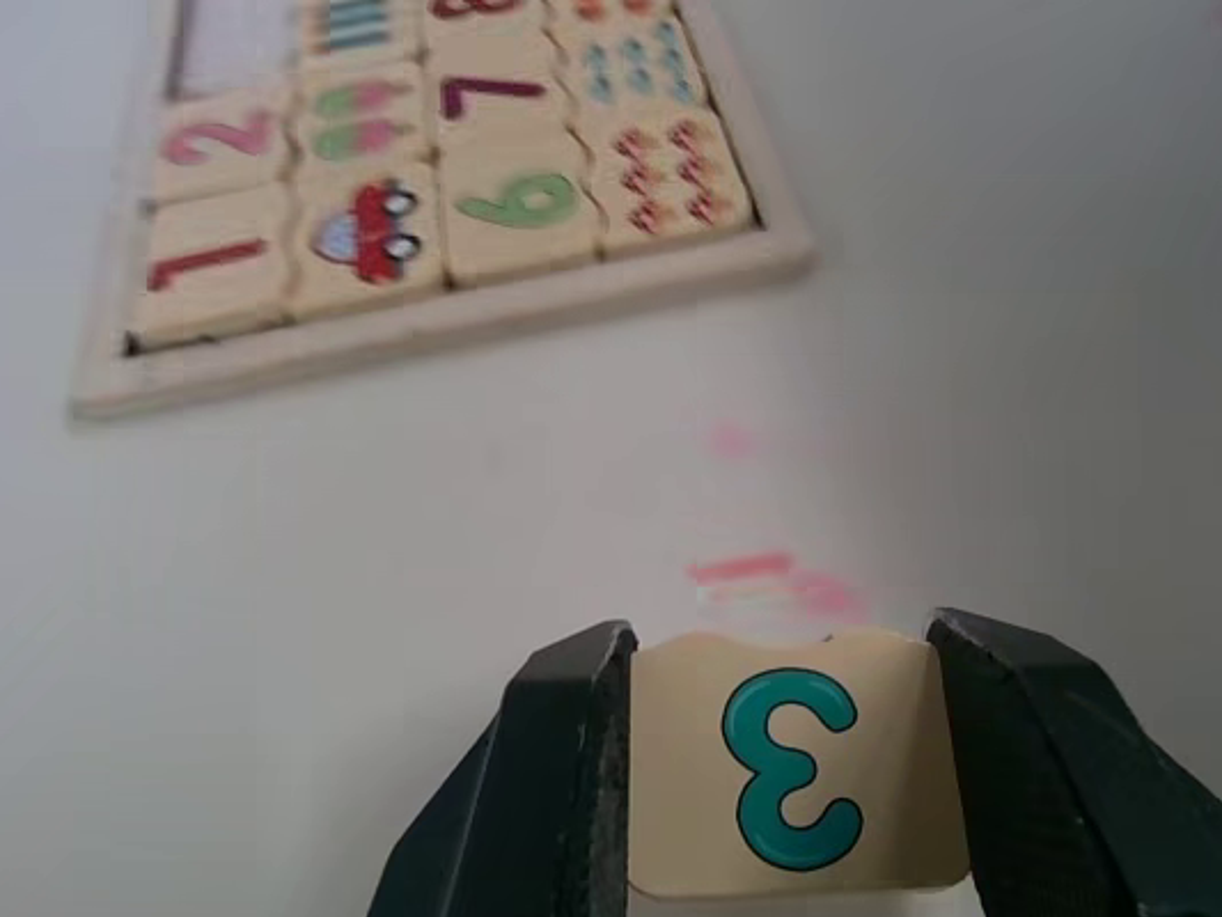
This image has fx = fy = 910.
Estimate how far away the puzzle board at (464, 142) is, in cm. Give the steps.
True size ≈ 12.8 cm
Edge pixels: (114, 215), (742, 86)
Size in pixels = √((742 − 114)² + (215 − 86)²) = 641 px
Depth = focal length × true size / size in pixels = 910 × 12.8 / 641 = 18.2 cm
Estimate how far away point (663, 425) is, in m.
0.14
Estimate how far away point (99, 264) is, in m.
0.17
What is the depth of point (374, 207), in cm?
16.8
